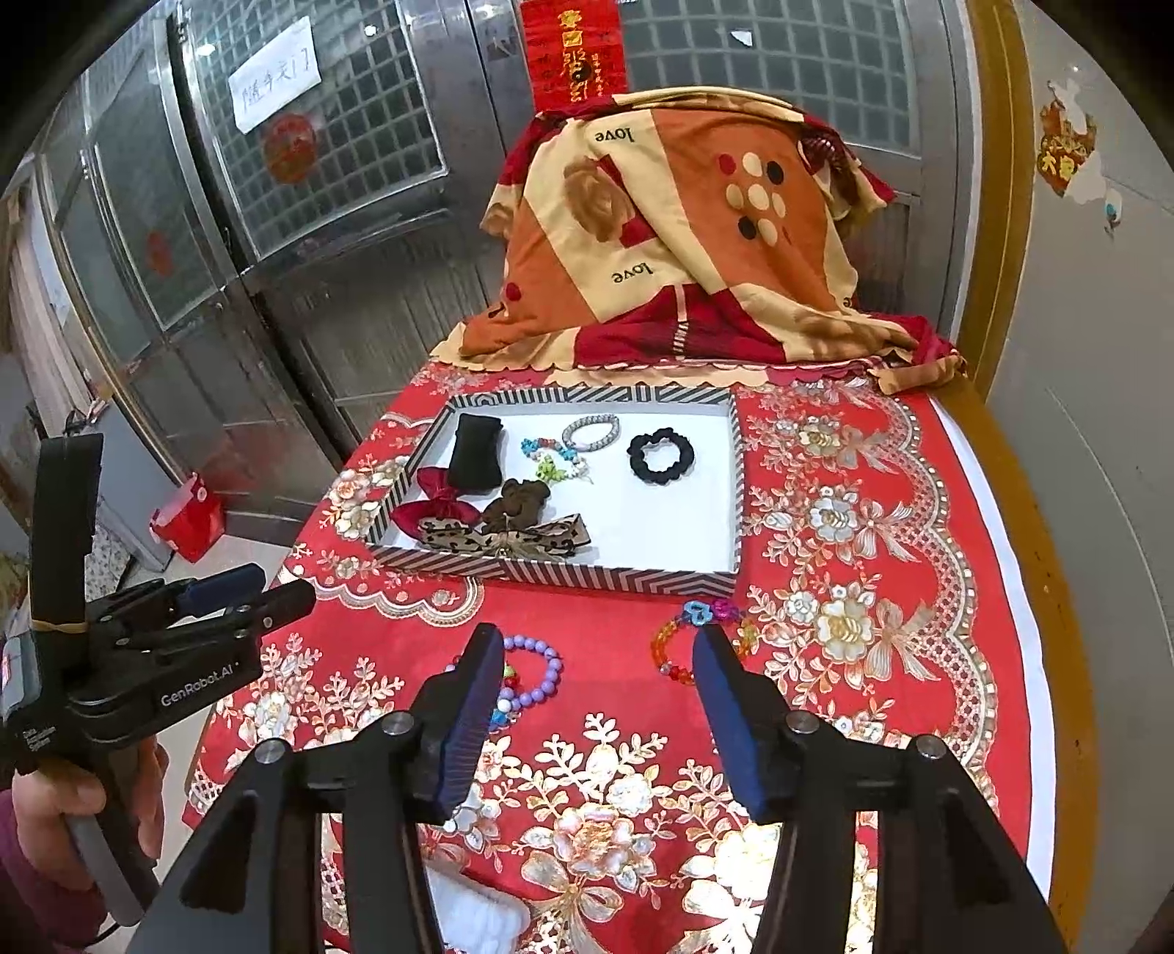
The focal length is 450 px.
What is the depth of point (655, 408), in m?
0.479
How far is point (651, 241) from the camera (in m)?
0.551
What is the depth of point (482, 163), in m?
0.607
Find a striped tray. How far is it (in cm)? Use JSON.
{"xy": [413, 561], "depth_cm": 38.4}
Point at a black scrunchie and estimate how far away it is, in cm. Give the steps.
Location: (662, 435)
Opposite edges: (630, 466), (692, 447)
Apparent size = sqrt((692 - 630)^2 + (466 - 447)^2) = 65 px
Physical size: about 6.3 cm
Depth = focal length * physical size / apparent size = 450 * 6.3 / 65 = 43.6 cm
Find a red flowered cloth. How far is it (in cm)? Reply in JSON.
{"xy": [601, 809], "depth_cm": 24.8}
